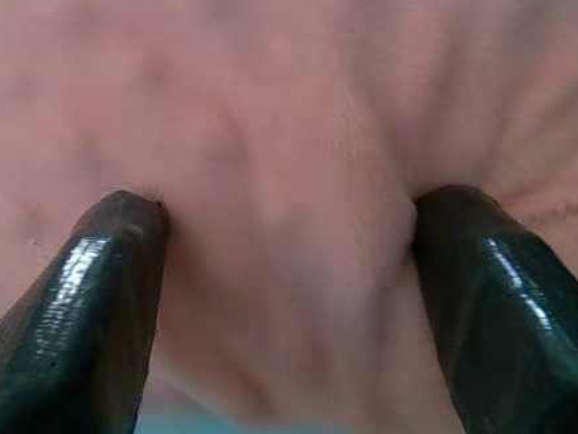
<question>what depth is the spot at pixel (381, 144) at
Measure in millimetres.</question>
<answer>88 millimetres, roughly.</answer>
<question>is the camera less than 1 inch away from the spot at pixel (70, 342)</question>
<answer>No.</answer>
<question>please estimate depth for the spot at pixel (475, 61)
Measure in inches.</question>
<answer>About 3.6 inches from the camera.</answer>
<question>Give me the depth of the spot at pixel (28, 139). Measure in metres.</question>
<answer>The camera is 0.106 metres from the spot at pixel (28, 139).</answer>
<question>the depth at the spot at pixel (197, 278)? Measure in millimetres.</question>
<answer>Somewhere near 102 millimetres.</answer>
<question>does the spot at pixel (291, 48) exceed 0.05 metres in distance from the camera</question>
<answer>Yes.</answer>
